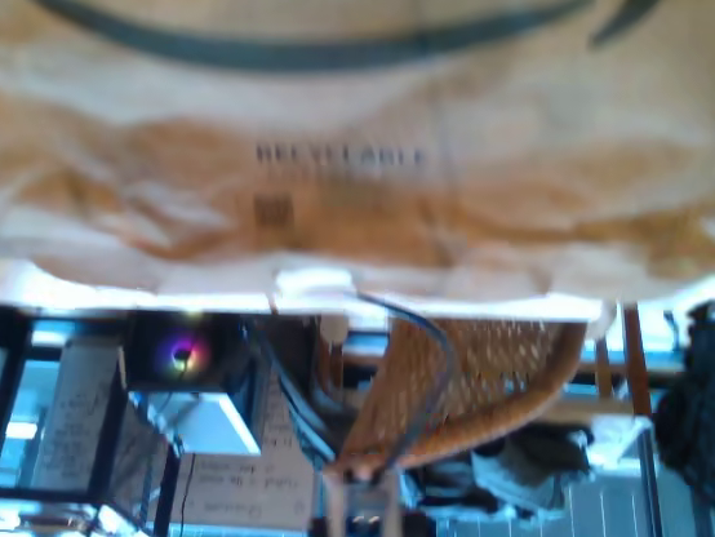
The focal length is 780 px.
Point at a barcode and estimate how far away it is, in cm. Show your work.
Pixel: (271, 209)
Endpoints: (254, 210), (292, 210)
Span in pixels = 292 − 254 = 38 px
Physical span ≈ 2.3 cm
Distance from the camera = focal length × physical span ÷ span in pixels = 780 × 2.3 ÷ 38 = 47.2 cm
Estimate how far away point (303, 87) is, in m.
0.375
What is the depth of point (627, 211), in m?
0.449
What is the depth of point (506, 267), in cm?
51.0
